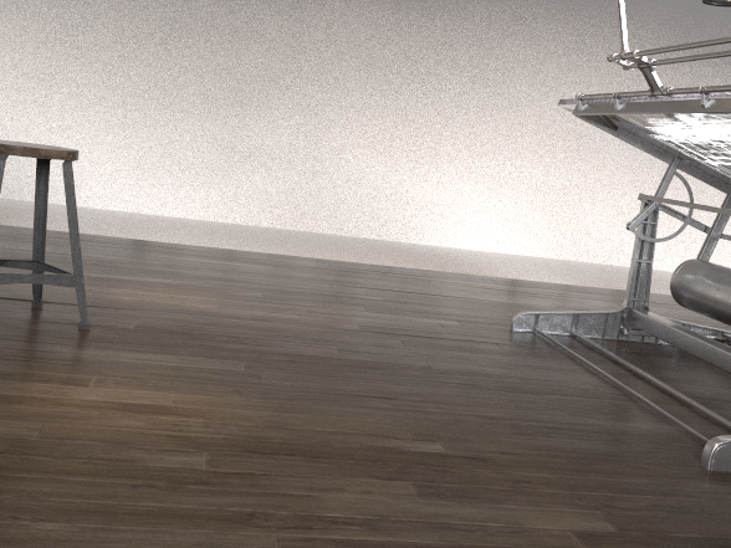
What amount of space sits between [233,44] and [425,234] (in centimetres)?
180

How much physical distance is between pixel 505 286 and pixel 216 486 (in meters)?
3.75

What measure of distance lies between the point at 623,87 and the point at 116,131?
3.44 meters

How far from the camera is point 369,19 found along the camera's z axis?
7.26 metres

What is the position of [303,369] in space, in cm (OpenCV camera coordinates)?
(-17, 27, 311)

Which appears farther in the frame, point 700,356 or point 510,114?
point 510,114

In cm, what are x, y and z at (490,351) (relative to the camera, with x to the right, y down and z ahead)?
(43, 26, 374)

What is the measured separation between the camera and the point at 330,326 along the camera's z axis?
385cm

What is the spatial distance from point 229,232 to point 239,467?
460cm

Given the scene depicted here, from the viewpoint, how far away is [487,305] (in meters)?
4.86

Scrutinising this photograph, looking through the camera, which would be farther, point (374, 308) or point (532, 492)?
point (374, 308)

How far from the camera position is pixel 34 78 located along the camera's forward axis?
7045mm

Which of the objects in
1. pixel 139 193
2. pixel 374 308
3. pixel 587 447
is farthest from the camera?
pixel 139 193

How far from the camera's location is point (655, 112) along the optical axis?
3287mm

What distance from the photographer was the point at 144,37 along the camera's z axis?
710 cm

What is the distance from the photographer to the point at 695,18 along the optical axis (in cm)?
756

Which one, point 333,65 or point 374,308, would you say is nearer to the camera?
point 374,308

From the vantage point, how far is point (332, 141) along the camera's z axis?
7341mm

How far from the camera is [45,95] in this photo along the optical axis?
7068 mm

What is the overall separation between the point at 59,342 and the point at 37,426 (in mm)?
854

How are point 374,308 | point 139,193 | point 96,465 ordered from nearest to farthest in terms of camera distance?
point 96,465, point 374,308, point 139,193

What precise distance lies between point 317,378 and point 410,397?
0.27 m

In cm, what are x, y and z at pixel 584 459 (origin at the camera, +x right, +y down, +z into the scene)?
(50, 42, 250)
